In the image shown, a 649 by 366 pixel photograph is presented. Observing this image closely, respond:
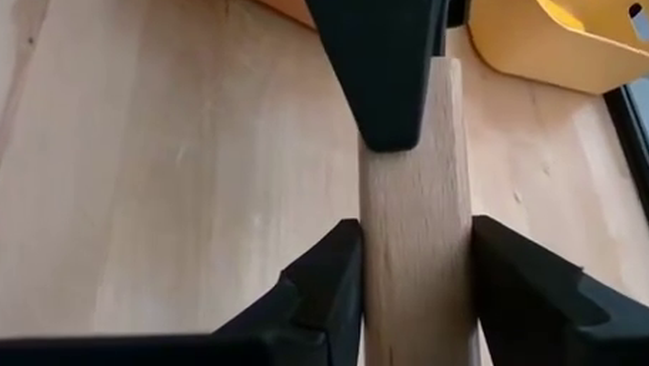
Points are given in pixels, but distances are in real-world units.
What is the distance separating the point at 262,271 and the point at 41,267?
0.316 feet

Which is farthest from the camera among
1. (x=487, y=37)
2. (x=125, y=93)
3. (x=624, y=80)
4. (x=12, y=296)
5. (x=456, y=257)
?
(x=624, y=80)

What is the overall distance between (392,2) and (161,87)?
201 mm

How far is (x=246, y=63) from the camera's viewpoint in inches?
11.47

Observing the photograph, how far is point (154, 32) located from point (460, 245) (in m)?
0.242

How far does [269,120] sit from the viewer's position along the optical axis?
0.282 m

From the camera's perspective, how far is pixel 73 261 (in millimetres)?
215

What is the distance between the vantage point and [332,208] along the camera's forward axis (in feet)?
0.909

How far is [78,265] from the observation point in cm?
21.5

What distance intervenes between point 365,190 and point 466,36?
0.348 m

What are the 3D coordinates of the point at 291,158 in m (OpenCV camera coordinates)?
(-0.019, -0.015, 0.278)

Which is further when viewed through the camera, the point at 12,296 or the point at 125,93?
the point at 125,93

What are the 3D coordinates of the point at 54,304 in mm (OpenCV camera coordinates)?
(-112, 50, 207)

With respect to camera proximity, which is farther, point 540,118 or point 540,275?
point 540,118

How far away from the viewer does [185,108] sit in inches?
10.37

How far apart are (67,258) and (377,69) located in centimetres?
18.1

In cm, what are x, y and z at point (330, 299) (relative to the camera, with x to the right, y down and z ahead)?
(0.1, 1.7, 6.8)

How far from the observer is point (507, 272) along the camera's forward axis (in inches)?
3.05

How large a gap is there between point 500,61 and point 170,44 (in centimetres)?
26.5

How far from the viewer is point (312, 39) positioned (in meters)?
0.321

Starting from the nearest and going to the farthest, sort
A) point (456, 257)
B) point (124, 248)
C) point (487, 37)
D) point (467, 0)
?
point (456, 257), point (467, 0), point (124, 248), point (487, 37)

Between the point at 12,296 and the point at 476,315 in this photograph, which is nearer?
the point at 476,315

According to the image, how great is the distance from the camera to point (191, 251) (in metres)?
0.236
